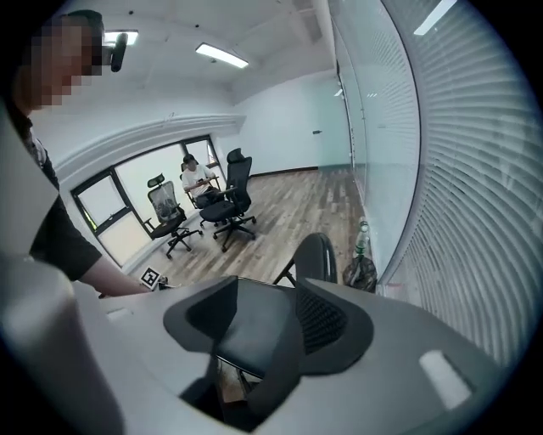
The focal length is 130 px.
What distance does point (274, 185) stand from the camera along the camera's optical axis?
3.172 metres

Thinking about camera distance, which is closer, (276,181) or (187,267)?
(187,267)

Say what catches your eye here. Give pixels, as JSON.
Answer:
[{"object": "seat", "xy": [247, 332]}]

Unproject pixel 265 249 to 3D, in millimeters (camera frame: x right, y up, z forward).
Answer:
(-50, -370, 1380)

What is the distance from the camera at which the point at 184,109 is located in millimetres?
2175

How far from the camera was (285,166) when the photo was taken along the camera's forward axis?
380.3 centimetres

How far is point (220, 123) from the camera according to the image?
3208 mm

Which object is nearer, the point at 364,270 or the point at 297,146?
the point at 364,270

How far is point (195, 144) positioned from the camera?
10.119 ft

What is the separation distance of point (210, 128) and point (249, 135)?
1.228 metres

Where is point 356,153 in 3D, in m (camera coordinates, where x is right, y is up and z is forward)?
(1.459, 1.046, 1.778)

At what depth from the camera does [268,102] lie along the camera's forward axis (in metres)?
2.902

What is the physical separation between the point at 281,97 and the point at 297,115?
26.98 inches

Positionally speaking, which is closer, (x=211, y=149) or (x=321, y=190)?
(x=321, y=190)

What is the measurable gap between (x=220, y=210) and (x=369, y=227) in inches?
65.20

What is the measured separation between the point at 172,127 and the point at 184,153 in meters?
0.802

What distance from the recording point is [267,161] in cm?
396.4

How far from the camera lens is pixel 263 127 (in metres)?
3.395
